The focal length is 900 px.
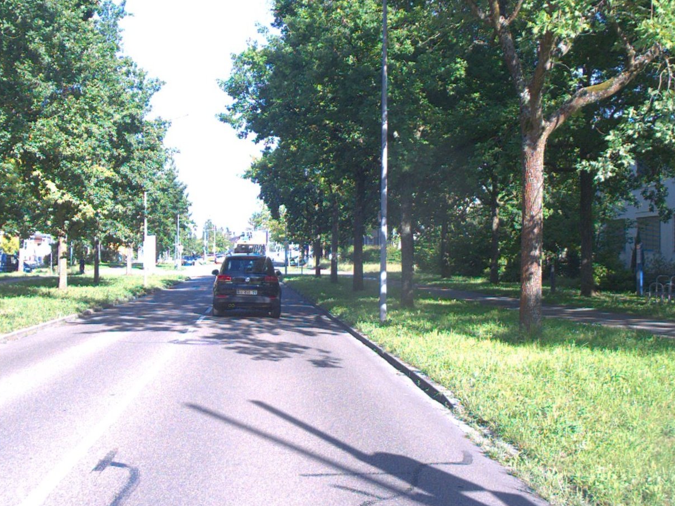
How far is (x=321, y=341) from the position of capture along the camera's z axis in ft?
59.6

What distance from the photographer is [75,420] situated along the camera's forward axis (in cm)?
853

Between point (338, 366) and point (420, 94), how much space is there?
47.4 ft

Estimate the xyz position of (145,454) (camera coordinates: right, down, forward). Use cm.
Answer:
(-152, 152, 707)

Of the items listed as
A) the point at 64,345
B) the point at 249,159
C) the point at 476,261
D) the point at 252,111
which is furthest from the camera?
the point at 476,261

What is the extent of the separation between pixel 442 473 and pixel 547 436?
1.35 metres

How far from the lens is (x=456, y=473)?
6872mm

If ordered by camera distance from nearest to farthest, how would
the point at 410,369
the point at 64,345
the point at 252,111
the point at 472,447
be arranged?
1. the point at 472,447
2. the point at 410,369
3. the point at 64,345
4. the point at 252,111

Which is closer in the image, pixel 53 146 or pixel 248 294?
pixel 248 294

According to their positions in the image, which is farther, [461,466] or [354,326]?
[354,326]

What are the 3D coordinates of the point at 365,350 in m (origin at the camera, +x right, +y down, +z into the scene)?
(0.51, 1.69, 16.41)

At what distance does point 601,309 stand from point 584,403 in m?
18.8

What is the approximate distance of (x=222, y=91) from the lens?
26758 mm

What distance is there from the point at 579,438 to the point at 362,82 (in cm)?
1610

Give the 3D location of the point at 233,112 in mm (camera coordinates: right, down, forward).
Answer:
(-3166, -4079, 27347)

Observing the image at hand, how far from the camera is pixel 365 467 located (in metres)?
6.99

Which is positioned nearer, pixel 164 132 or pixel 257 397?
pixel 257 397

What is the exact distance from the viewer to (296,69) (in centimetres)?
2374

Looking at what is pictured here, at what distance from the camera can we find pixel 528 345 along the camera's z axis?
1469 cm

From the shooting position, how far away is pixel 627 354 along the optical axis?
13213 millimetres

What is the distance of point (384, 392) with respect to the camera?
1111 centimetres

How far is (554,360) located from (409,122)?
39.6 ft

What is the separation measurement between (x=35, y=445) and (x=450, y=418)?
4.17m
